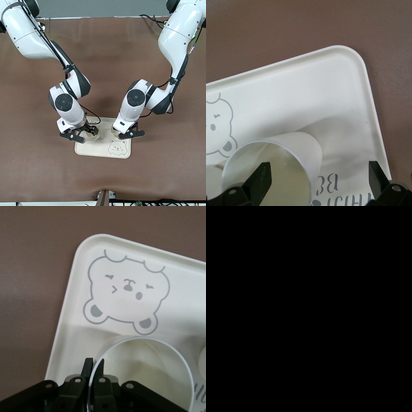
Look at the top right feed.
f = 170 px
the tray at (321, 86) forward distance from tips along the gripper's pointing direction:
1.8 in
